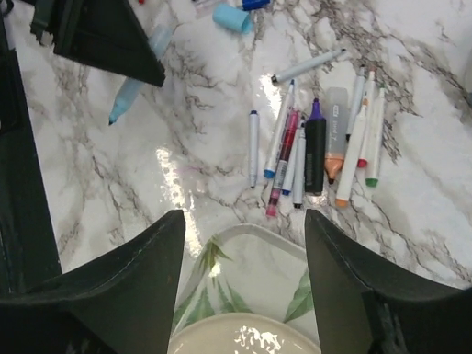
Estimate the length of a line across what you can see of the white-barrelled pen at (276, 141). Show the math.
True size ~ 11.2 cm
Endpoints: (267, 177), (293, 80)
Size in pixels = sqrt((293 - 267)**2 + (177 - 80)**2) = 100 px
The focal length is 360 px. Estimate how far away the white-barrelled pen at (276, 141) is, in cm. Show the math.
Depth = focal length * true size / size in pixels = 360 * 11.2 / 100 = 40.3 cm
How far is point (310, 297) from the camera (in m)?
0.347
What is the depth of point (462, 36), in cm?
38.8
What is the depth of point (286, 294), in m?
0.351
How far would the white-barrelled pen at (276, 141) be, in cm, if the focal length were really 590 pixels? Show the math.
Depth = focal length * true size / size in pixels = 590 * 11.2 / 100 = 66.1 cm
